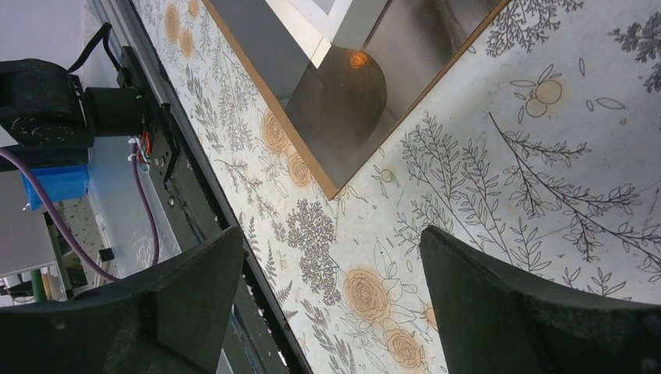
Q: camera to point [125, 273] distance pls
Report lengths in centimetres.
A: 71.5 cm
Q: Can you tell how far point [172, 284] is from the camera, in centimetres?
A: 8.5 cm
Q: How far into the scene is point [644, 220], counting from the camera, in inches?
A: 5.0 in
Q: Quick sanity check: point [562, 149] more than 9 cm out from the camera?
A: Yes
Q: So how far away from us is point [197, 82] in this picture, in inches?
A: 14.0 in
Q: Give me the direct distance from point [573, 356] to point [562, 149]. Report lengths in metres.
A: 0.113 m
